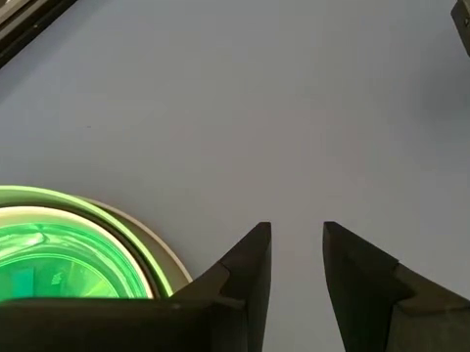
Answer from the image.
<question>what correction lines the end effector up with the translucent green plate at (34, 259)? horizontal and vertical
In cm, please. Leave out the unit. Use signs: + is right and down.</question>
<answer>-16.1, 6.4</answer>
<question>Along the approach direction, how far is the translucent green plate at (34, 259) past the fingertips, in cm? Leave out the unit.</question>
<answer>7.7</answer>
